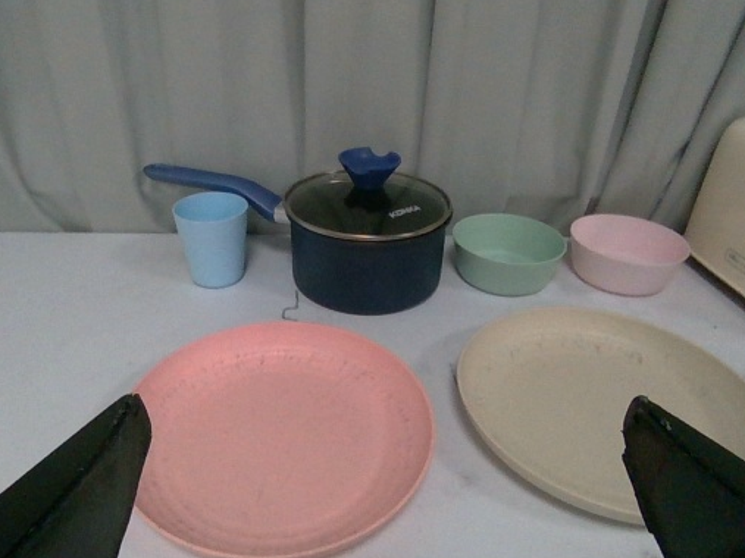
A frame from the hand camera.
Query: Report the distance the beige plate seen at (550,378) lies ahead of the fingertips along the gripper's heading. [millimeters]
Result: 306
Query: how far left-right is the pink plate seen at (293,444) relative to the hand
[millimeters]
Result: left by 28
Query: The pink plate seen at (293,444) is how far from the camera in millimeters?
Result: 432
Query: Give the horizontal offset in the image from the fingertips to the beige plate seen at (550,378). [millimeters]
Result: right by 185
Query: Homework: in the wrist camera image, how far above or below the gripper axis is the pink plate seen at (293,444) in millimeters?
Result: down by 253
